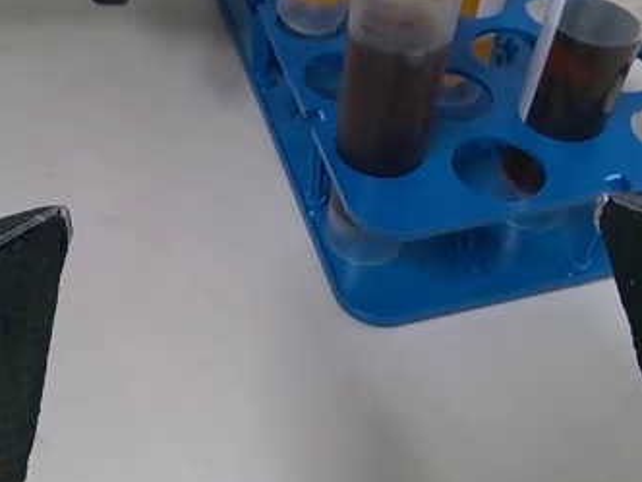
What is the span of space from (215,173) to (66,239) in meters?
0.188

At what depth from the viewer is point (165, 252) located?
257 mm

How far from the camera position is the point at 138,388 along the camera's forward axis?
0.733ft

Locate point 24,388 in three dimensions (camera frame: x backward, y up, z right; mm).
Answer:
(-83, -16, -33)

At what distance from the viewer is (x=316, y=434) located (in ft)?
0.715

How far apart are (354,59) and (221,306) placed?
0.091 meters

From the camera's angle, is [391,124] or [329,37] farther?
[329,37]

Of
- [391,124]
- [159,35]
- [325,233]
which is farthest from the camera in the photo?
[159,35]

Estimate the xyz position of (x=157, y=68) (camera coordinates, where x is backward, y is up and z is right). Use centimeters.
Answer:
(-32.2, 7.5, -7.1)

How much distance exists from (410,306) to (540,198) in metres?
0.051

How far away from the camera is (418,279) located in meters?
0.250

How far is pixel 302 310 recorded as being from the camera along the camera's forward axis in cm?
24.5

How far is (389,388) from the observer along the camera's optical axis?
0.230 meters

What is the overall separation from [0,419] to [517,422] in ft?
0.577

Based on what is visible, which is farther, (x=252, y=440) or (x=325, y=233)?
(x=325, y=233)

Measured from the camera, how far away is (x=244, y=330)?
0.239 meters

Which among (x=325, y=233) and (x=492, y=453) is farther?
(x=325, y=233)

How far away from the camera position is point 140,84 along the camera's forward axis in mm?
314

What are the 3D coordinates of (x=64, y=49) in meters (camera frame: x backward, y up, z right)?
(-0.326, 0.085, -0.114)

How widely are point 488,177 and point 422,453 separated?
8.7 centimetres

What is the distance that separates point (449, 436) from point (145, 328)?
95 mm

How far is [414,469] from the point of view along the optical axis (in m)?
0.213

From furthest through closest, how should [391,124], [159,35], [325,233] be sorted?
[159,35] → [325,233] → [391,124]
